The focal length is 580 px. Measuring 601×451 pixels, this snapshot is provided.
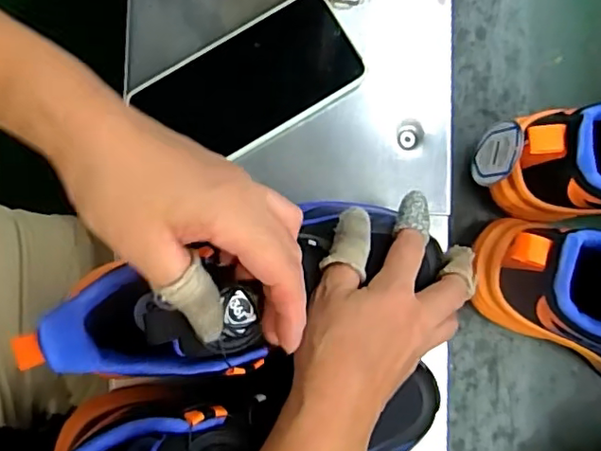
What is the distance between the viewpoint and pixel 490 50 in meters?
0.463

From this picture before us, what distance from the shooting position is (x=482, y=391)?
0.432 m

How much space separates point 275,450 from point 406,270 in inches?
4.87

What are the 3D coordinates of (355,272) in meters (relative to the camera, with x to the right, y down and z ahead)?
(0.030, 0.026, 0.324)

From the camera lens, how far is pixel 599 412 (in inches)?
17.38

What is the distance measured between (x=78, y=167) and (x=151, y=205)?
33mm

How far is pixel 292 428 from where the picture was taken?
0.886ft

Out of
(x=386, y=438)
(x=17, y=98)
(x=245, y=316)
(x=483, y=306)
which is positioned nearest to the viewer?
(x=17, y=98)

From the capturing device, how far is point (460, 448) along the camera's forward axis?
0.425 meters

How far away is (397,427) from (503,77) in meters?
0.281

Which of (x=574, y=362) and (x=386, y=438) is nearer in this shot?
(x=386, y=438)

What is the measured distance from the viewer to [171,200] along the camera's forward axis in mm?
241

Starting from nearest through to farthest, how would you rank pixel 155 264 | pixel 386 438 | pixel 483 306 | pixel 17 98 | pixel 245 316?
pixel 17 98 < pixel 155 264 < pixel 245 316 < pixel 386 438 < pixel 483 306

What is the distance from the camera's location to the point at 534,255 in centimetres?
33.7

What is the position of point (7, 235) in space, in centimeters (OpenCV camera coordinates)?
(-22.4, 0.8, 44.3)

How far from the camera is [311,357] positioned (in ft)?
0.954

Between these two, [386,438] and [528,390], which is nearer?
[386,438]

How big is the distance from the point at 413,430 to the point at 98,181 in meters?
0.246

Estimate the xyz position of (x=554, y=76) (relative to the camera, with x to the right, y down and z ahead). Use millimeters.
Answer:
(202, -118, 470)

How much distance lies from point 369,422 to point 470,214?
0.703 feet

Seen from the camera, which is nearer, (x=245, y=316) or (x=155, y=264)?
(x=155, y=264)

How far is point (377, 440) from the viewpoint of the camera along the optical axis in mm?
352

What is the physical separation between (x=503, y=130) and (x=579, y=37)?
132 millimetres
